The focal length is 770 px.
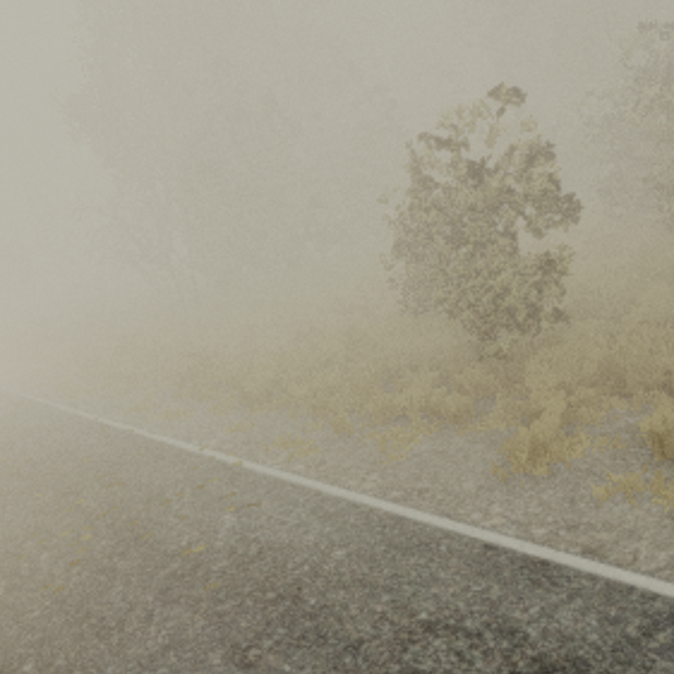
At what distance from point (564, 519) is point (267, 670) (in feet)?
9.91

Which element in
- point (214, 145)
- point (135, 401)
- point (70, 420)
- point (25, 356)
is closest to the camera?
point (70, 420)

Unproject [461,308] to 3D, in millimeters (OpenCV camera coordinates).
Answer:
(1888, -381, 11404)

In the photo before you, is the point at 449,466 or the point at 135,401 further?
the point at 135,401

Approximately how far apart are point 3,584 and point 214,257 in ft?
67.9

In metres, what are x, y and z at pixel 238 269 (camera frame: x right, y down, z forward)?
(-3.34, -2.20, 28.18)

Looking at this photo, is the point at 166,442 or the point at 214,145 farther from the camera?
the point at 214,145

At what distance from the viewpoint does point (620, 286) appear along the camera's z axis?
14000 millimetres

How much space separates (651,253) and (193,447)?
1083 cm

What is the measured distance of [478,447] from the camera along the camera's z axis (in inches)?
349

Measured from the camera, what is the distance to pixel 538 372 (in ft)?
31.9

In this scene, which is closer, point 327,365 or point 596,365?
point 596,365

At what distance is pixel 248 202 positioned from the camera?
29.4m

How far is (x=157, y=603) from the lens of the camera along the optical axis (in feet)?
21.5

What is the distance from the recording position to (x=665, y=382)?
9.87m

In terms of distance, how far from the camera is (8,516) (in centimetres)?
997

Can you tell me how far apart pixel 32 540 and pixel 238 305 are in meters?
17.3

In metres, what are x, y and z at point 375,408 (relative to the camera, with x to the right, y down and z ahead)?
(0.57, 1.05, 10.77)

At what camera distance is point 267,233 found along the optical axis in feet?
96.3

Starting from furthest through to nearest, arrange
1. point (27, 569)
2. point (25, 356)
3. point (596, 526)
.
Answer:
point (25, 356)
point (27, 569)
point (596, 526)

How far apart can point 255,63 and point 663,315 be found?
1111 inches
